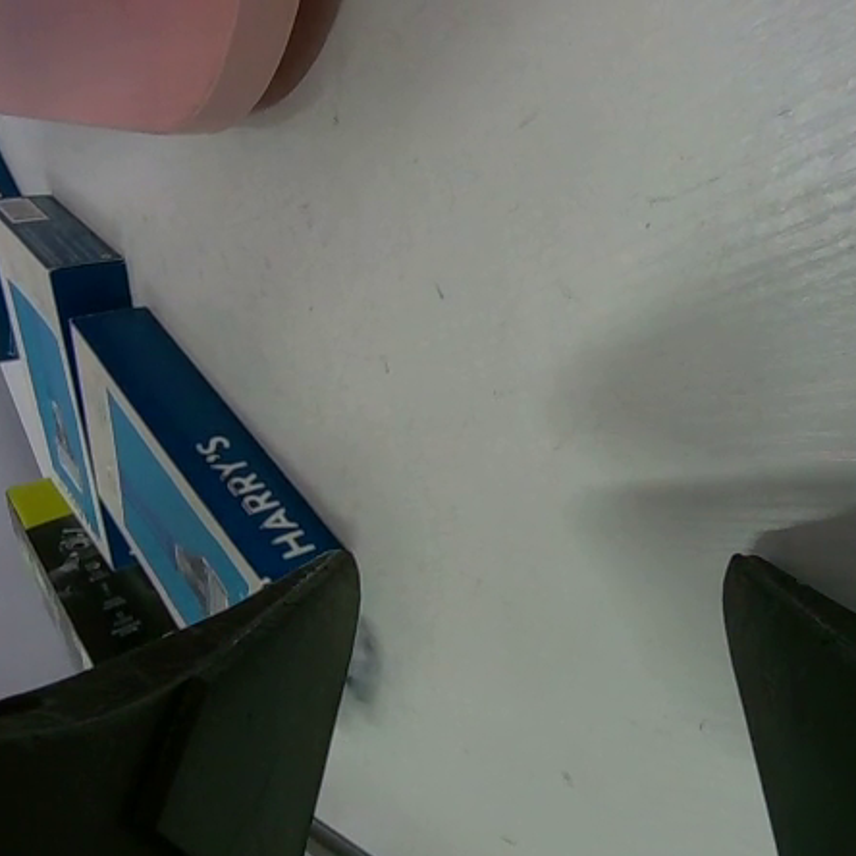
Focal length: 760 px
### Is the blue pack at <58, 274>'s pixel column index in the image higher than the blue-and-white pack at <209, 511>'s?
no

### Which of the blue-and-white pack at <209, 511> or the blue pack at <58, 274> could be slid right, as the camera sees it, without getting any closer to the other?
the blue-and-white pack

